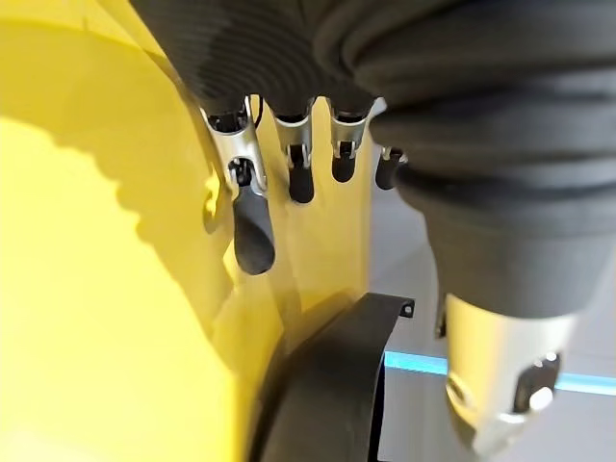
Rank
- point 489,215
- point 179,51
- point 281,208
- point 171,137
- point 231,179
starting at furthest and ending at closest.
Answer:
point 281,208 > point 231,179 > point 171,137 > point 179,51 > point 489,215

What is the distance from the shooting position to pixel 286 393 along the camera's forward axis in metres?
0.161

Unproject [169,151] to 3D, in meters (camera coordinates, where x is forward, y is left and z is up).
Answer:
(0.098, 0.047, 0.031)

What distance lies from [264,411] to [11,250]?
0.133 meters

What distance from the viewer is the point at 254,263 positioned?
0.421 ft

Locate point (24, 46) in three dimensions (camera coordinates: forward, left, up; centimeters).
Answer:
(6.1, 6.0, 4.2)

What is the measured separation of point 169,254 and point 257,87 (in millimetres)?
58

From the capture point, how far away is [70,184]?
0.236 ft

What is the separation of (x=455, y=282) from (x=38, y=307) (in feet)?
0.303

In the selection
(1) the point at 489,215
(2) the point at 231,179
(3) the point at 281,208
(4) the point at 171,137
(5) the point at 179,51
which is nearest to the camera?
(1) the point at 489,215

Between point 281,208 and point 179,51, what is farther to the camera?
point 281,208

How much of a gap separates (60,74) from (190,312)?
75mm

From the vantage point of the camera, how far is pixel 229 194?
0.129 m

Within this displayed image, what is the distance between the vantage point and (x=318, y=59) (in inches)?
2.42

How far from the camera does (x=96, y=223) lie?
0.078 m

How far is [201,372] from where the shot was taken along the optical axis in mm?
116

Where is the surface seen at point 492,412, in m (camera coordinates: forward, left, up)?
(0.072, -0.042, -0.039)

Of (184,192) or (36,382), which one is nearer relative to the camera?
(36,382)

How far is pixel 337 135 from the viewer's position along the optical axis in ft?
0.463

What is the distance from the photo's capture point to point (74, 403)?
3.02 inches

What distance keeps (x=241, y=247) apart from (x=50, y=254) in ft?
0.211
